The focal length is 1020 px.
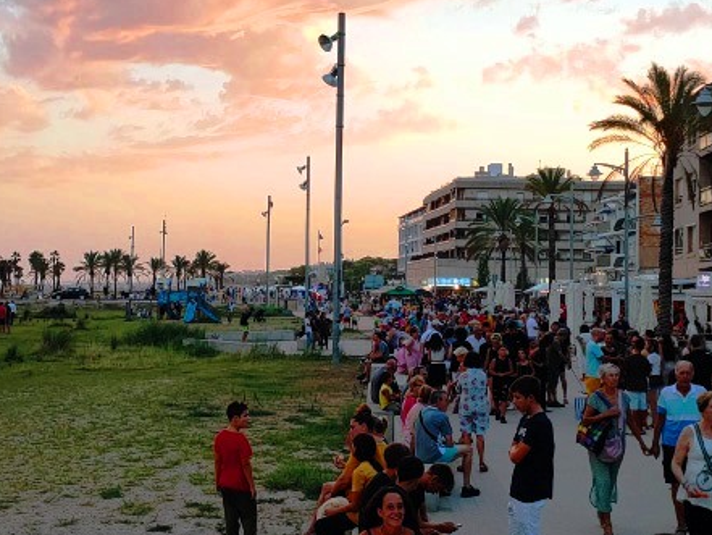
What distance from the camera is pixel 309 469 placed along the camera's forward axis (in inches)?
563

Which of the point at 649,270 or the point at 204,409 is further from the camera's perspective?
the point at 649,270

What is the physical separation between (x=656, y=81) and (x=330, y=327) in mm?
15668

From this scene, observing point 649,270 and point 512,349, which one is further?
point 649,270

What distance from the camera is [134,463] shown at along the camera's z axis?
48.8ft

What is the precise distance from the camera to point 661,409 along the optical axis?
10.9 meters

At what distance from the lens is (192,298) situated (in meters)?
61.4

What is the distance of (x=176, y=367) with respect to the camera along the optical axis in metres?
31.6

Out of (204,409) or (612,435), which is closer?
(612,435)

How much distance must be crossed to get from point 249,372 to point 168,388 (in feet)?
16.1

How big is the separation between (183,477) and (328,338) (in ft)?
87.0

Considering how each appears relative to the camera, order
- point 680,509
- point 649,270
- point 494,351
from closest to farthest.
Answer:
point 680,509 < point 494,351 < point 649,270

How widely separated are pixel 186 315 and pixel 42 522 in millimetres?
49461

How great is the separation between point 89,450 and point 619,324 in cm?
1954

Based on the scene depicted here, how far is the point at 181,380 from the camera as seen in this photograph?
27.2 meters

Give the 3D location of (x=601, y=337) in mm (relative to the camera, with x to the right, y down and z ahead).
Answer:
(5403, 1518, 23288)

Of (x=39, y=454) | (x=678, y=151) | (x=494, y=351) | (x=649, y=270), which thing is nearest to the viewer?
(x=39, y=454)

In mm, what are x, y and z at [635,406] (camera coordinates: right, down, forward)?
(3871, 1922, 14751)

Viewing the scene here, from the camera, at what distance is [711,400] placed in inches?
311

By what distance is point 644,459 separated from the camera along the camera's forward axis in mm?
15072

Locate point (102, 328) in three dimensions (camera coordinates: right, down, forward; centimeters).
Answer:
(-1313, 318, 5234)

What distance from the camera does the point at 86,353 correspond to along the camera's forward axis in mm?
37040

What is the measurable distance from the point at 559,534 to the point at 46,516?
5.57 meters
